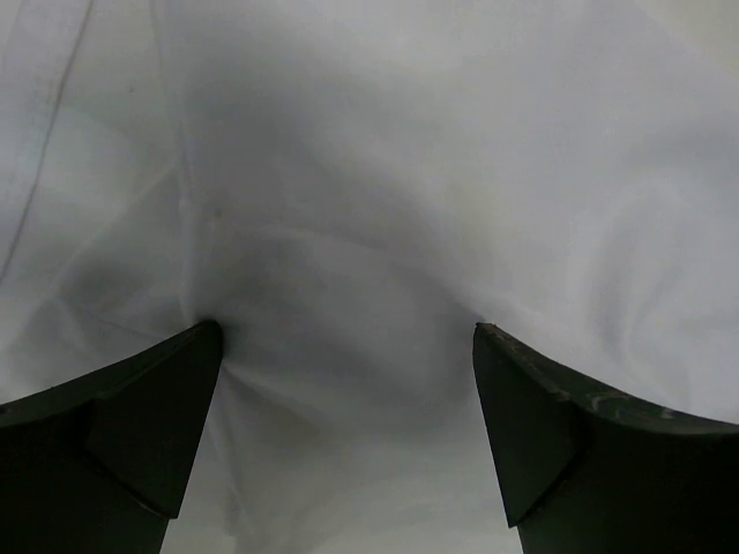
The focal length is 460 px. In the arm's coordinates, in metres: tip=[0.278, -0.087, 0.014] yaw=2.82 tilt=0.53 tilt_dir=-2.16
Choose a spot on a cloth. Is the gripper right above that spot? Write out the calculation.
Cloth: at (344, 179)
Where the gripper would land: (342, 325)
Gap right in the picture ~ 0.001 m
Gap up in the picture ~ 0.050 m
Picture right, in the arm's axes = (cos(yaw), sin(yaw)) = (cos(2.82), sin(2.82)) = (-0.949, 0.316)
Picture up, in the arm's axes = (-sin(yaw), cos(yaw)) = (-0.316, -0.949)
Move = gap right * picture right + gap up * picture up = 0.001 * (-0.949, 0.316) + 0.050 * (-0.316, -0.949) = (-0.017, -0.047) m
Target = tip + move = (0.278, -0.087) + (-0.017, -0.047) = (0.261, -0.134) m
Length of the move = sqrt((-0.017)**2 + (-0.047)**2) = 0.050 m
Lined up (within 0.02 m)? 0.050 >= 0.02, so no
